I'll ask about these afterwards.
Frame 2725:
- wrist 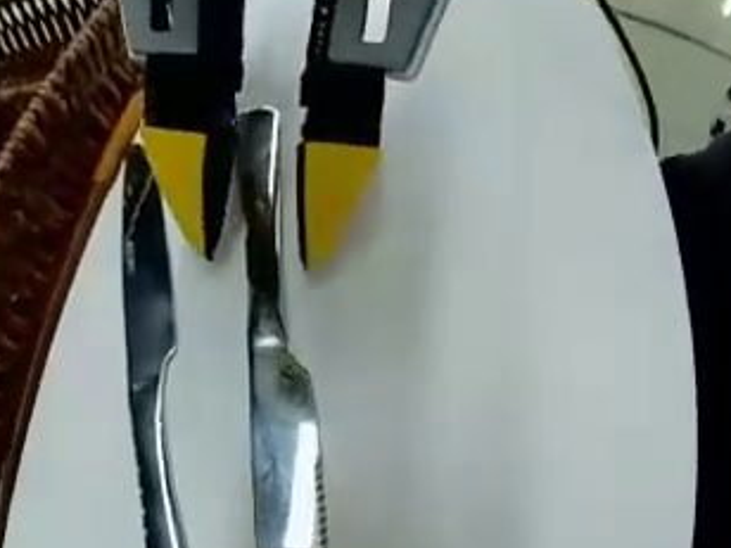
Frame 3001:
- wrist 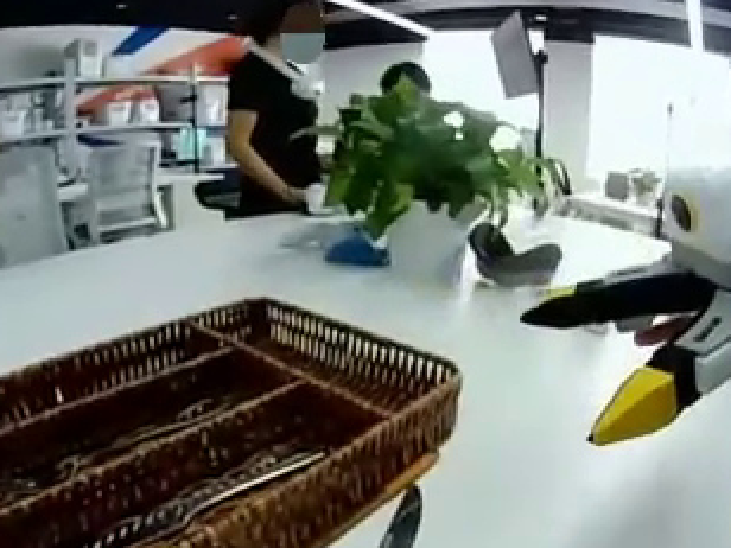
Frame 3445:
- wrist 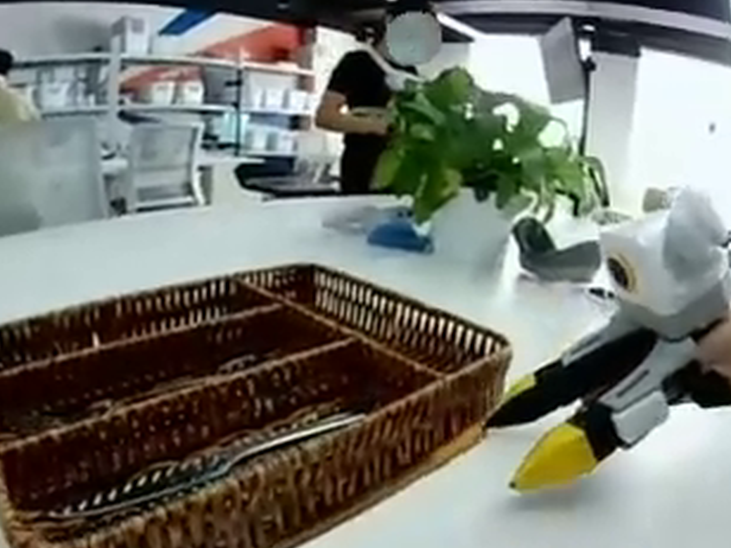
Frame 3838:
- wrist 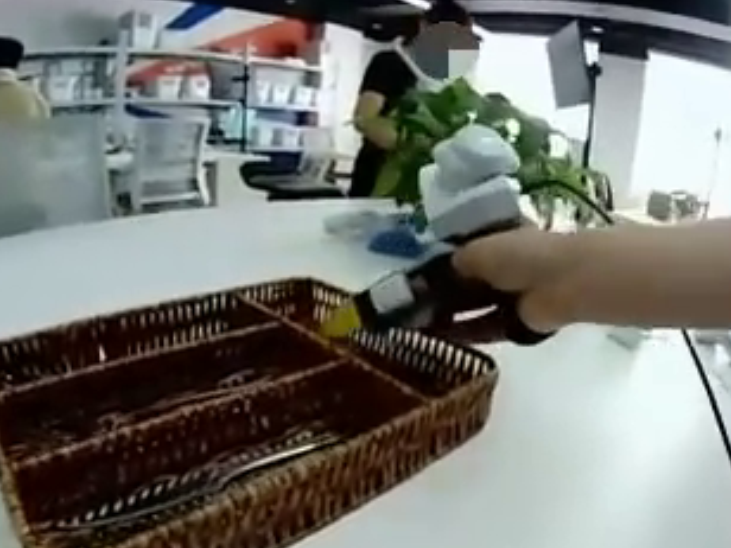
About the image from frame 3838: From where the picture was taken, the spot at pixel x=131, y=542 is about 6.6 in away.
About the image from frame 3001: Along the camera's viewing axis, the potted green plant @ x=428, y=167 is 28.6 in out.
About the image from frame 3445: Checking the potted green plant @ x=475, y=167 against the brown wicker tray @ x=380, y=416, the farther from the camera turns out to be the potted green plant.
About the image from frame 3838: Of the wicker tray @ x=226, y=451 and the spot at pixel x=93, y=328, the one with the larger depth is the spot at pixel x=93, y=328.
